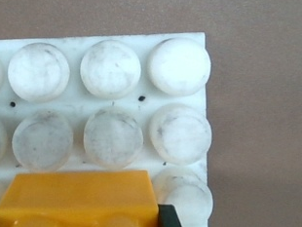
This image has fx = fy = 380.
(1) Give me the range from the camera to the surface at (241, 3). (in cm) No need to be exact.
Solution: Around 19 cm.
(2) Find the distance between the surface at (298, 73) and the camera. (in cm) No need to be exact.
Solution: Around 20 cm.
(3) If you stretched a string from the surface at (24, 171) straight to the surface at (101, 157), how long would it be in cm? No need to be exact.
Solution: Around 4 cm.
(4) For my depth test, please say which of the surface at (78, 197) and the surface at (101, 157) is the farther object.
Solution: The surface at (101, 157).
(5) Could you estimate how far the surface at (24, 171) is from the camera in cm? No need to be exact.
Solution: Around 18 cm.
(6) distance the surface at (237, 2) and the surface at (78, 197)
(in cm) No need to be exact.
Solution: Around 12 cm.
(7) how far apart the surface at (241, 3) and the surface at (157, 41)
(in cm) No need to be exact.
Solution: Around 5 cm.
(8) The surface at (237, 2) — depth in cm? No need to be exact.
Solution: Around 19 cm.
